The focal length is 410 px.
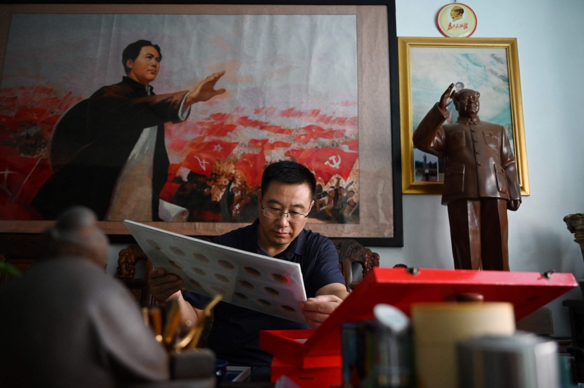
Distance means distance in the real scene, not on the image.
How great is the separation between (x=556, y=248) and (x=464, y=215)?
63cm

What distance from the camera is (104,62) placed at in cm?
220

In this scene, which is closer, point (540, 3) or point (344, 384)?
point (344, 384)

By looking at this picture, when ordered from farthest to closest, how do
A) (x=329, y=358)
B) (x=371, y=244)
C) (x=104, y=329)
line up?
(x=371, y=244) > (x=329, y=358) > (x=104, y=329)

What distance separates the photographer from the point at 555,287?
0.51 meters

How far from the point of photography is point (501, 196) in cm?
172

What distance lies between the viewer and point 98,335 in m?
0.33

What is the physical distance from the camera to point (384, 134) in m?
2.07

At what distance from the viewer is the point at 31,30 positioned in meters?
2.25

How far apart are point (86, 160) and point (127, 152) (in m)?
0.21

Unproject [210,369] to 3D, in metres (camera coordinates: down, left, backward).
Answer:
(0.16, 0.07, -0.38)

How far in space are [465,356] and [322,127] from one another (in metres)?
1.81

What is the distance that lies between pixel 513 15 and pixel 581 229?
1206 millimetres

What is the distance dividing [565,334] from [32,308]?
2.20m

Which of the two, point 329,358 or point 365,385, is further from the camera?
point 329,358

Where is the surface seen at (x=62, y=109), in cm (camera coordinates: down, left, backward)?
(-44, 118, -215)

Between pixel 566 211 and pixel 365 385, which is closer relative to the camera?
pixel 365 385

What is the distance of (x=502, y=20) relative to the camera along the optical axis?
2192 millimetres

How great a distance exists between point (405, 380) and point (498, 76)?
2149 millimetres

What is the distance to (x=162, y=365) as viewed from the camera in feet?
1.17

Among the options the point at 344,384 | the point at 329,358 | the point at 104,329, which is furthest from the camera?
the point at 329,358

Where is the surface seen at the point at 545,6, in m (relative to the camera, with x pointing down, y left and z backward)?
(-1.02, -1.37, -2.20)

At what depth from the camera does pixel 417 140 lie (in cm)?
183
